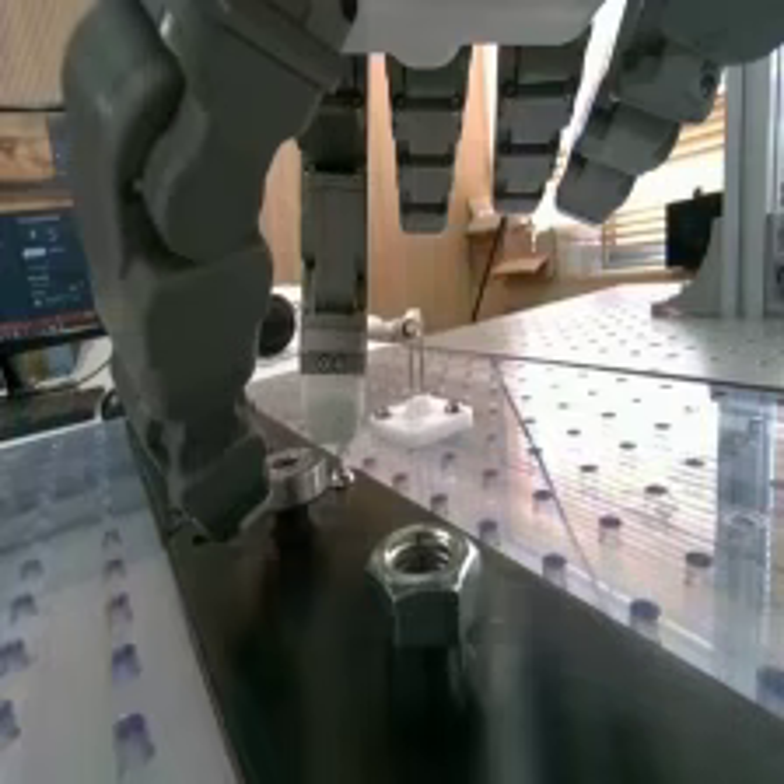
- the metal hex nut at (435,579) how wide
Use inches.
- 0.7in
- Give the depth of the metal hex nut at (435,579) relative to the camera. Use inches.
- 3.2in
